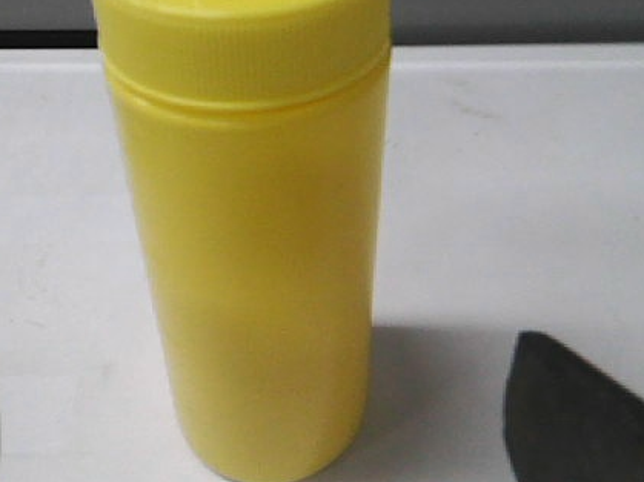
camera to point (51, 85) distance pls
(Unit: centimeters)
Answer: Roughly 40.1 cm from the viewpoint.
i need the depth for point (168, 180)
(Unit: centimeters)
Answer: The camera is 15.1 cm from point (168, 180).
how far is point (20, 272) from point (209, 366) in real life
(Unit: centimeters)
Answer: Approximately 14.6 cm.
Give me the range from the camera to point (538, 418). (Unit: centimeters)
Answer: Its depth is about 10.8 cm.
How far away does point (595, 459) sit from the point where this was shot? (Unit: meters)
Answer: 0.094 m from the camera.
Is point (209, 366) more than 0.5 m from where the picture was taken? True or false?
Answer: false
